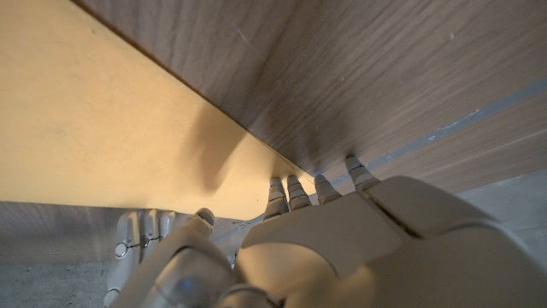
How far is the surface at (221, 17) away from the surface at (154, 140) in cm? -> 9.0
How far into the scene is the surface at (393, 64), counting from the camera in cm? -> 10.5
Looking at this photo, what's the depth of the surface at (201, 100) in cm? -> 11.1
Estimate depth: the surface at (154, 140). Report lengths in cm. -> 13.2
How far is the surface at (338, 71) from where the picture was taken in cm? -> 10.5
